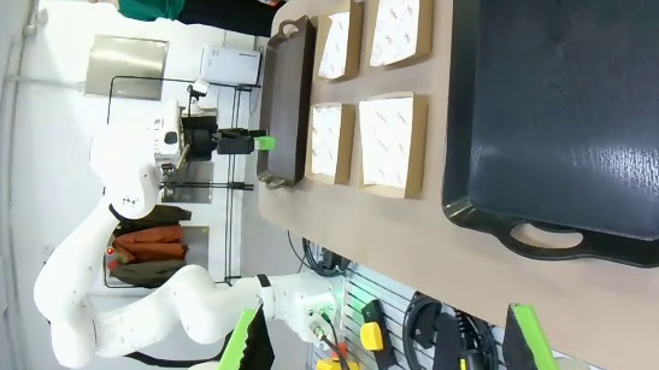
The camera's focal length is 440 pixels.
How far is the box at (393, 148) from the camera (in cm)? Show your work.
Real size ~ 14.8 cm
Endpoints: (393, 94), (393, 197)
Size in the image = 197 - 94 = 103 px
Depth = focal length * real size / size in the image = 440 * 14.8 / 103 = 63.2 cm
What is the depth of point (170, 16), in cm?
240.9
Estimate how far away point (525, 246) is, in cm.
40.6
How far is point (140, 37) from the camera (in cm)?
340.2
